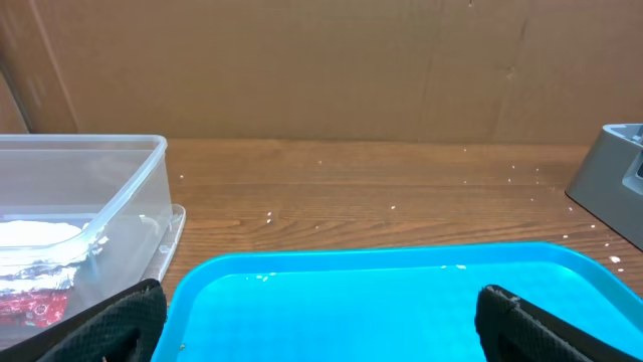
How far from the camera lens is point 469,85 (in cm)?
57.5

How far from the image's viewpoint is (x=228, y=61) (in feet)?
1.81

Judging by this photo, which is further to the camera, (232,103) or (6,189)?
(232,103)

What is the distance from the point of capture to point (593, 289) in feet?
1.03

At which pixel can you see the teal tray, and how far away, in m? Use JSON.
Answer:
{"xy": [403, 292], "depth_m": 0.305}

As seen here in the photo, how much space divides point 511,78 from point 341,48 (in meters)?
0.31

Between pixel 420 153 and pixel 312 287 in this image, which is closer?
pixel 312 287

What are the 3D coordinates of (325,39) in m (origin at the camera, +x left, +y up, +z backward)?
(-0.002, 0.233, -0.533)

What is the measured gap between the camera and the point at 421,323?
27.6 cm

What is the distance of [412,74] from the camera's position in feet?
1.85

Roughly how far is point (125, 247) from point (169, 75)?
397 mm

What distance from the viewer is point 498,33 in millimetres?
531

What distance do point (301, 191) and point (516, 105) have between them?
43.6 cm

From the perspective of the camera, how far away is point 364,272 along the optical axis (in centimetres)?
32.7

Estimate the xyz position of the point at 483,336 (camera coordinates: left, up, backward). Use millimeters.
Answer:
(-46, -44, -92)

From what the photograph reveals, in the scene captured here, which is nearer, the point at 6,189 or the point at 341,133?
the point at 6,189

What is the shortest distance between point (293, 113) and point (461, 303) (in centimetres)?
42.3

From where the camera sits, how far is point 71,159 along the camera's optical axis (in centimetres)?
35.8
